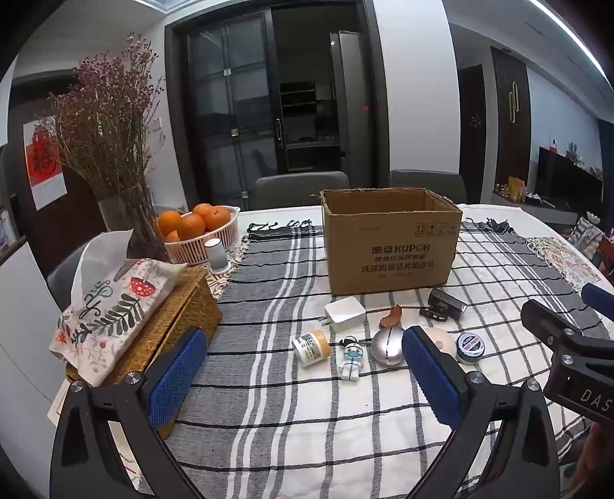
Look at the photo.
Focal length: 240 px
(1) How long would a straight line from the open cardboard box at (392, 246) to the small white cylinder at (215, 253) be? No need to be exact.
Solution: 36 centimeters
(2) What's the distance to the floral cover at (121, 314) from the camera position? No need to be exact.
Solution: 21 centimeters
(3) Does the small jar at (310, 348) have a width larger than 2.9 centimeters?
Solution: Yes
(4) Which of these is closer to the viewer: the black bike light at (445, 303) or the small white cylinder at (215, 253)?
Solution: The black bike light
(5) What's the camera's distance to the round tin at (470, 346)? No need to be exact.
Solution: 26 centimeters
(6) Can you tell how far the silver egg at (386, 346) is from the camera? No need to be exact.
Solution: 28 centimeters
